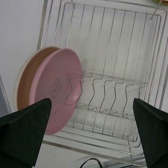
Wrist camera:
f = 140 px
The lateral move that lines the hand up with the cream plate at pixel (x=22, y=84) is 0.121 m left.
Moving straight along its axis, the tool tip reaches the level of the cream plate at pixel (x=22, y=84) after 0.067 m.
